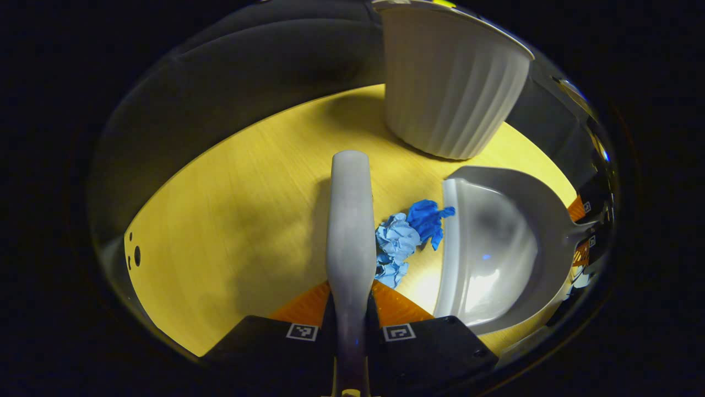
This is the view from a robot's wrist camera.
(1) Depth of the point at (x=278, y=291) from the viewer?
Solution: Approximately 15.9cm.
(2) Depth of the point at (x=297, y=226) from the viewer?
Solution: Approximately 19.4cm.
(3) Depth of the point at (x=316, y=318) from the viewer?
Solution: Approximately 8.1cm.
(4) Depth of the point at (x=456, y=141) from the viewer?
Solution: Approximately 19.7cm.
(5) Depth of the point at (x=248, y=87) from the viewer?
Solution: Approximately 20.0cm.
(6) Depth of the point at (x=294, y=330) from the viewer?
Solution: Approximately 6.1cm.
